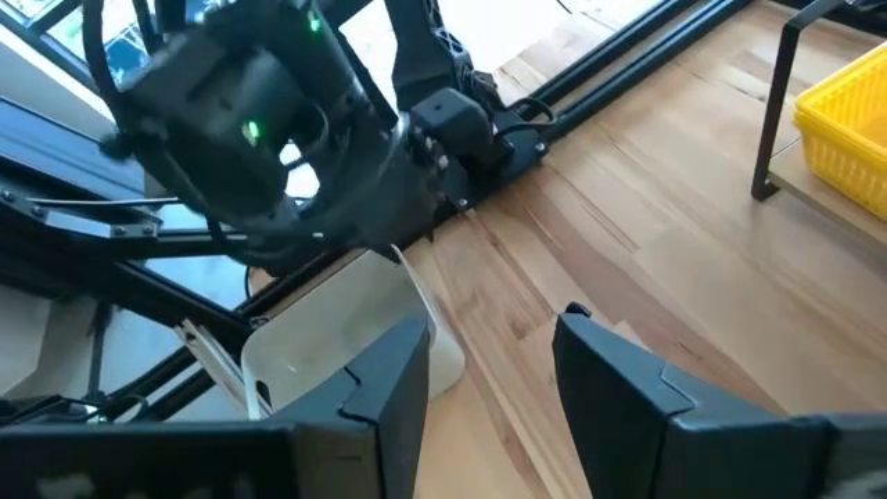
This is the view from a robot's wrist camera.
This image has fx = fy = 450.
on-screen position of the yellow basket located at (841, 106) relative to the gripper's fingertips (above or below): Above
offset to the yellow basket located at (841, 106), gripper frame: Right: 29 centimeters, then up: 4 centimeters, then forward: 27 centimeters
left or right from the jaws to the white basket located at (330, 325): Left
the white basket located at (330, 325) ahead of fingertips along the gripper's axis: 35 centimeters
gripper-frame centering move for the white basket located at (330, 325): Left: 15 centimeters, then down: 20 centimeters
